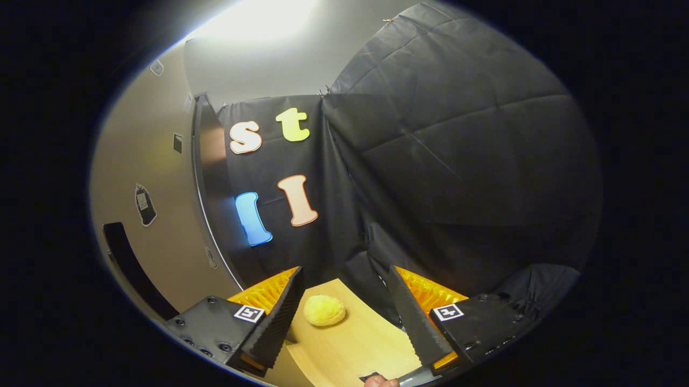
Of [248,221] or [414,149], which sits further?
[248,221]

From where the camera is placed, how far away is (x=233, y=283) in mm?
172

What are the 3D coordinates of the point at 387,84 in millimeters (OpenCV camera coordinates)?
(93, -284, 295)

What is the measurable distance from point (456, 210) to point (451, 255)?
124 millimetres

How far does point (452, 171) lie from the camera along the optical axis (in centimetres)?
24.7

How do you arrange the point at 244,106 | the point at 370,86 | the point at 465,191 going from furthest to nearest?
1. the point at 244,106
2. the point at 370,86
3. the point at 465,191

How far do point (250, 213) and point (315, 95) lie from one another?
616 millimetres

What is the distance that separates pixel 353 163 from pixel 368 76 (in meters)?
0.316

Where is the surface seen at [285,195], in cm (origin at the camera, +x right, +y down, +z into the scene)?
(-19.8, -0.8, 53.3)

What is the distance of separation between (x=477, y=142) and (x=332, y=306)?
43.0 centimetres

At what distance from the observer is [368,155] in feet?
1.509

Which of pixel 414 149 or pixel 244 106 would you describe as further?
pixel 244 106

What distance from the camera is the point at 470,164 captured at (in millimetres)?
211

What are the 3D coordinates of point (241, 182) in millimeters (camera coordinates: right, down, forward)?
(-321, -53, 457)

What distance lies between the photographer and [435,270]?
358 mm

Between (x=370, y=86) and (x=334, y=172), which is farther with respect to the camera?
(x=334, y=172)

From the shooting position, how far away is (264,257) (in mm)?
466

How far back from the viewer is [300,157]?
57.6cm

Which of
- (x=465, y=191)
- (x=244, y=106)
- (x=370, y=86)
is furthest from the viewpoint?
(x=244, y=106)

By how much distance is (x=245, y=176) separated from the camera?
0.468 m

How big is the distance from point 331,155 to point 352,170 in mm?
111

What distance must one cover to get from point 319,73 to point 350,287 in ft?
3.683

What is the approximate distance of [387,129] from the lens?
1.170 ft
